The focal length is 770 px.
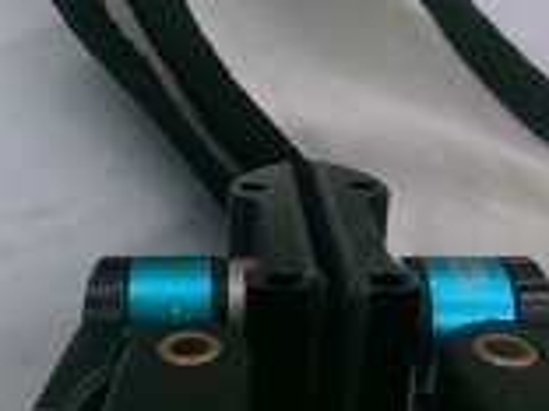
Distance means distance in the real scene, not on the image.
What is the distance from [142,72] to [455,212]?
0.161 ft

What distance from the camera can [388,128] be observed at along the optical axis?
11.3cm

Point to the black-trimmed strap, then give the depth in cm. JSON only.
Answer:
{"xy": [191, 100], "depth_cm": 11.1}

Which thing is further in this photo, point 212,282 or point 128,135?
point 128,135

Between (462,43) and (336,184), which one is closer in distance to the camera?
(336,184)

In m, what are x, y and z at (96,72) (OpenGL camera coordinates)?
(-0.028, 0.021, -0.121)

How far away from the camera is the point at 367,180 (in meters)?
0.098

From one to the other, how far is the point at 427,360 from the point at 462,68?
58 millimetres

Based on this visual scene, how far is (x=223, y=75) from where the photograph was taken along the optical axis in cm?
11.2

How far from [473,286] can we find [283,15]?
5.8 cm

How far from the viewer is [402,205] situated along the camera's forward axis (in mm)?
106

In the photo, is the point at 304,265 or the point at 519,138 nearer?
the point at 304,265

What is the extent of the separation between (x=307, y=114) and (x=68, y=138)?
3.9 centimetres

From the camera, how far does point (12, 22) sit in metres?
0.131

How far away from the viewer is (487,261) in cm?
8.9

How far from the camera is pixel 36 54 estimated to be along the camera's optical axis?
12.8cm

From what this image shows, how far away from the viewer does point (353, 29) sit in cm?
12.1

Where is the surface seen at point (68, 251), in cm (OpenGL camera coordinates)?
(-3.1, -0.7, -11.2)
